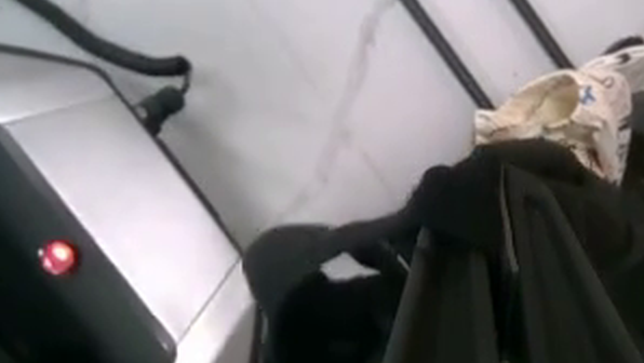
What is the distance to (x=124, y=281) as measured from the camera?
2.037ft

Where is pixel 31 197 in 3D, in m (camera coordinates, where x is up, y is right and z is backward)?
(-0.014, -0.238, -0.621)

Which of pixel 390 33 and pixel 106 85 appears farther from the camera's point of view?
pixel 390 33

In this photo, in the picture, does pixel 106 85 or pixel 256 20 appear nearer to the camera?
pixel 106 85

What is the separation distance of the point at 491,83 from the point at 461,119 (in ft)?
0.243

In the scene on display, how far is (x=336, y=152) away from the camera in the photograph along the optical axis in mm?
933

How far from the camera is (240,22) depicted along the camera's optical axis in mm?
933

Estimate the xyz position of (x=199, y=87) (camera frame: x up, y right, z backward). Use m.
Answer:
(0.117, -0.149, -0.914)

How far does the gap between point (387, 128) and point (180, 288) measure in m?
0.413

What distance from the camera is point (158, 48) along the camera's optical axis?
2.987 ft

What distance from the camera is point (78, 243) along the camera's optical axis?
0.617 meters

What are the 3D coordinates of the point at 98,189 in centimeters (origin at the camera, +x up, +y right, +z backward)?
(-0.7, -18.7, -63.0)

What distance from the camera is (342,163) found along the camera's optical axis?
0.932 m

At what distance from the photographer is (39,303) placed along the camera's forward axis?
0.622 m

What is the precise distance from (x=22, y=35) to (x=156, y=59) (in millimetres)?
175

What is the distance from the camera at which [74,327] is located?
2.035ft

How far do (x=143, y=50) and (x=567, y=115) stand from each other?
1.994ft

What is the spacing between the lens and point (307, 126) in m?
0.931

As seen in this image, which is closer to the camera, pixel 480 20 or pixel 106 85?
pixel 106 85

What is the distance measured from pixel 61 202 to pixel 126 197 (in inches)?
1.99

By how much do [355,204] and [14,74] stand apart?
437 millimetres
